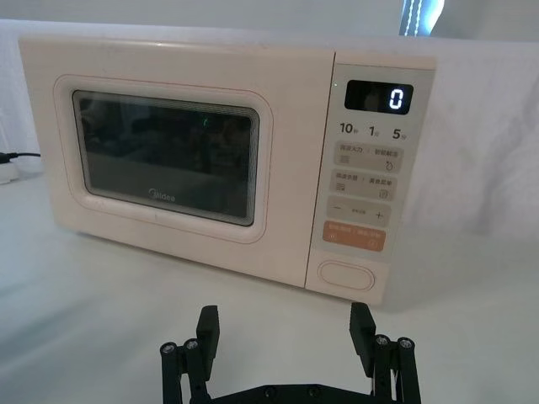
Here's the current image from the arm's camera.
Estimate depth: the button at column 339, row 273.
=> It's 341 millimetres away.
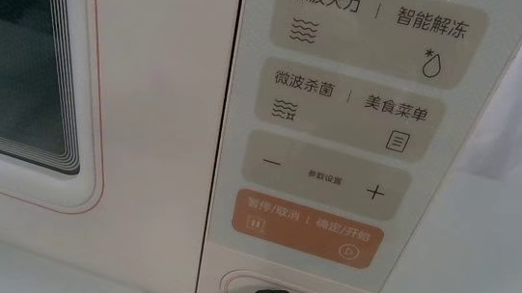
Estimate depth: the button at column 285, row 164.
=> It's 138 millimetres away.
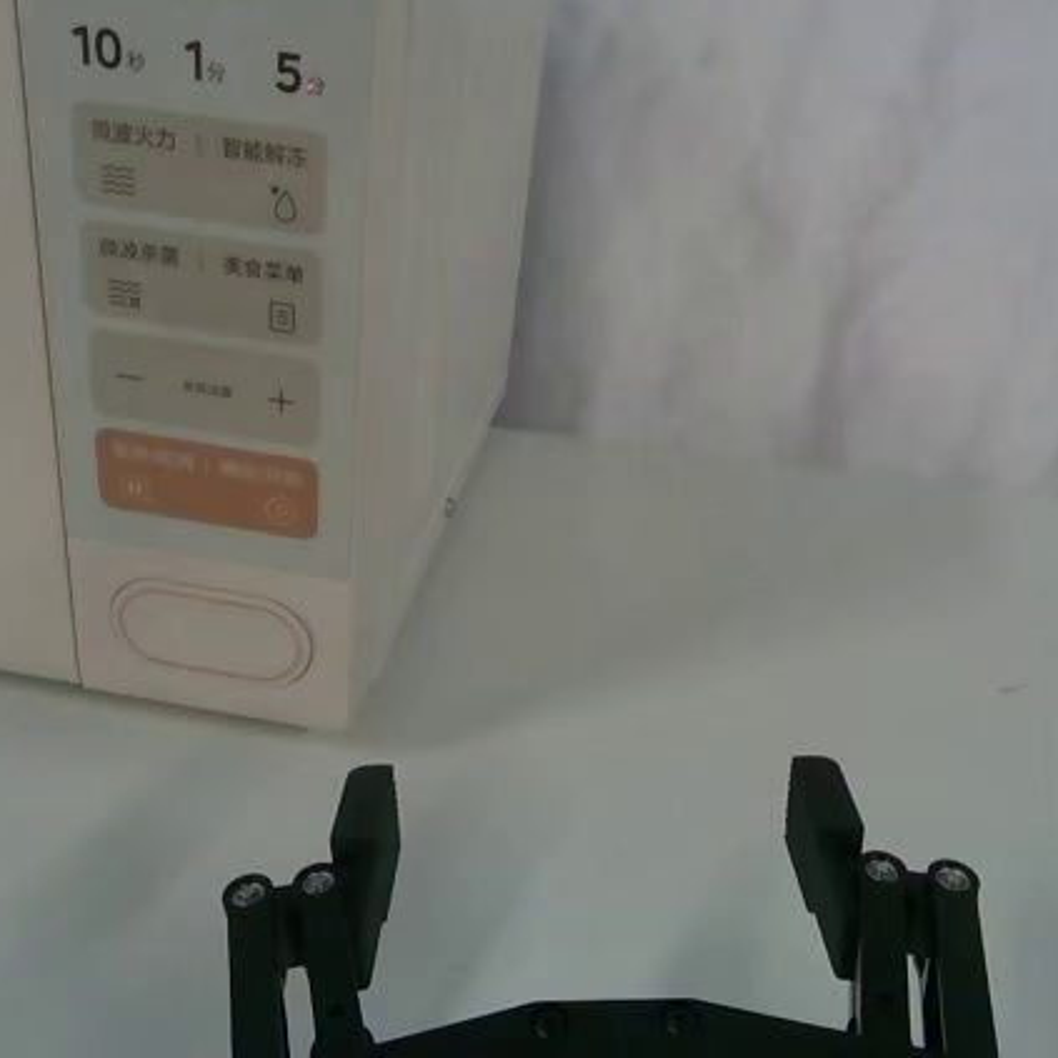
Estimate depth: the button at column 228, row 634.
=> It's 270 millimetres away.
